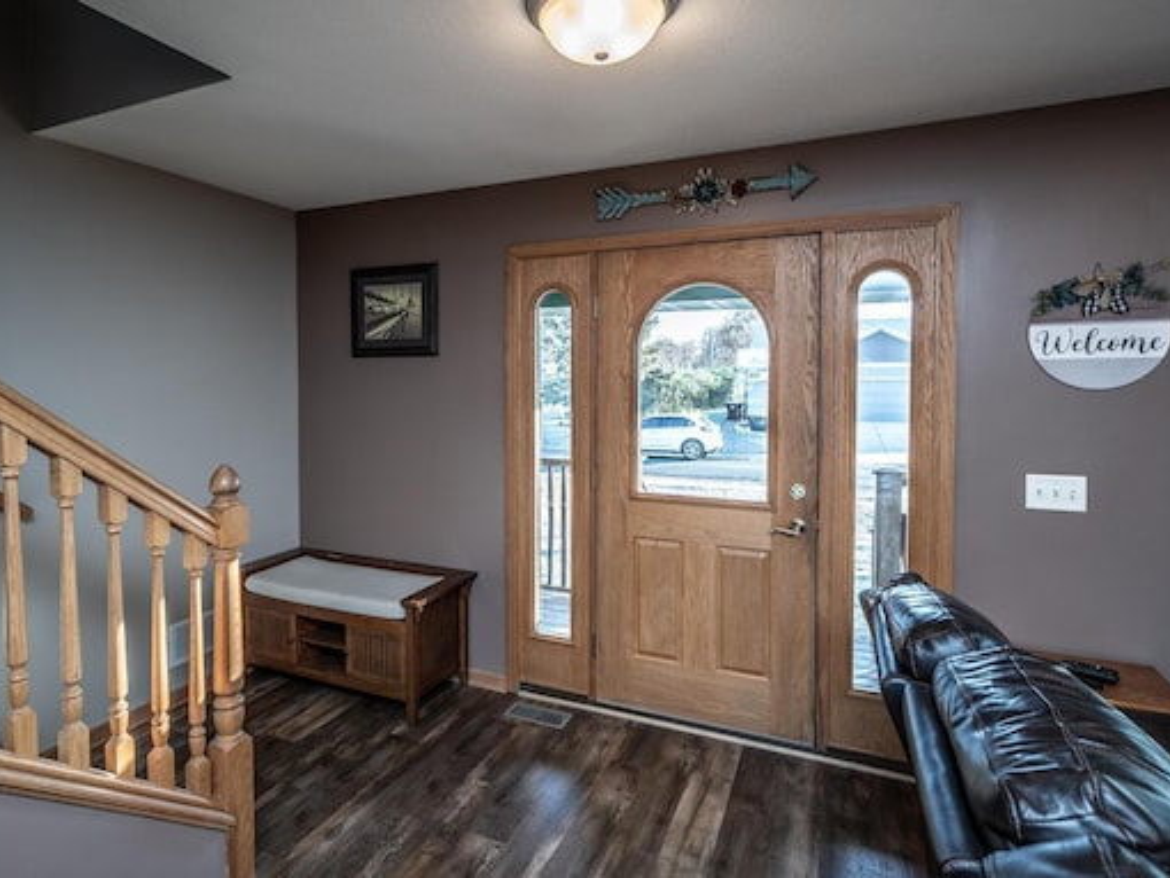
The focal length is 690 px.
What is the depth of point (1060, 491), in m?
2.352
